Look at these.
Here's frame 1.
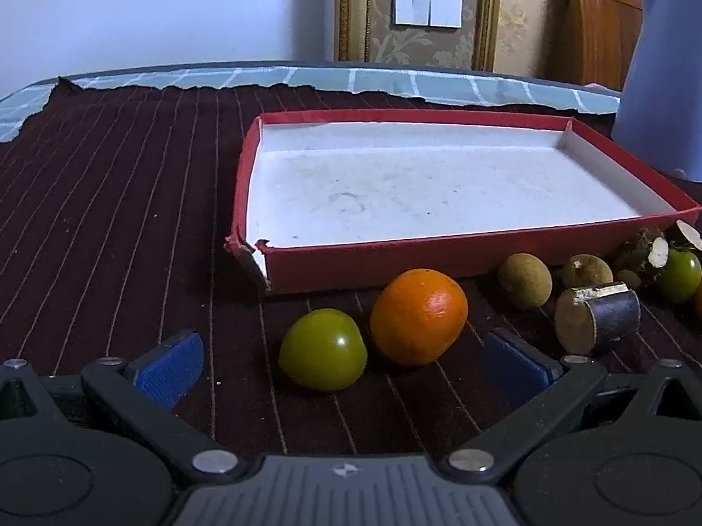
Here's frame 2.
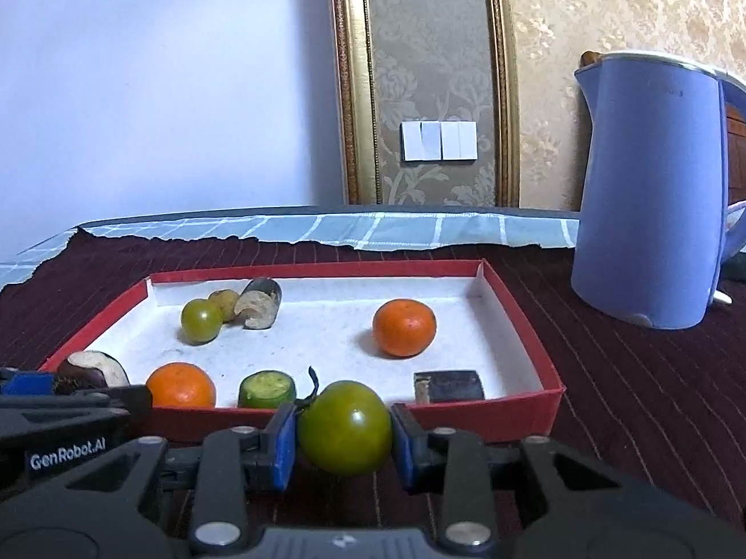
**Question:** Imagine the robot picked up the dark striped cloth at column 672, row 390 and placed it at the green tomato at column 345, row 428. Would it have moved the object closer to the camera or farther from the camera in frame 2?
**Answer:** closer

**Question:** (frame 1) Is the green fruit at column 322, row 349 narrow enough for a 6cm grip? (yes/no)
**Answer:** yes

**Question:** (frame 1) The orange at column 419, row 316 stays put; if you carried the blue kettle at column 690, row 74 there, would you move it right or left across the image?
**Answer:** left

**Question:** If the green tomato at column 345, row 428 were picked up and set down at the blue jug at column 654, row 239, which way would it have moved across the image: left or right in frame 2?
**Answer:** right

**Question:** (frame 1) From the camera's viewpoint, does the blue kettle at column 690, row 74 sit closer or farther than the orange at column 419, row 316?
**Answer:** farther

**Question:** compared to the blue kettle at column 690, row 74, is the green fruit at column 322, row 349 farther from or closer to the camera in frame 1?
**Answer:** closer

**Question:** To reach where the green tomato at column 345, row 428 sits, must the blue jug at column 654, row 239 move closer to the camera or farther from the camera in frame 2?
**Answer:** closer

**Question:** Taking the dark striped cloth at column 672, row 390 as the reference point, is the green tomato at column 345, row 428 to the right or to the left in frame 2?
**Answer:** left

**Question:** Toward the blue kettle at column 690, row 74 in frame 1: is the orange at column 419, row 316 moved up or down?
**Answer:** up

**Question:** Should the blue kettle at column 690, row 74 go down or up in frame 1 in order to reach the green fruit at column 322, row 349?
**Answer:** down

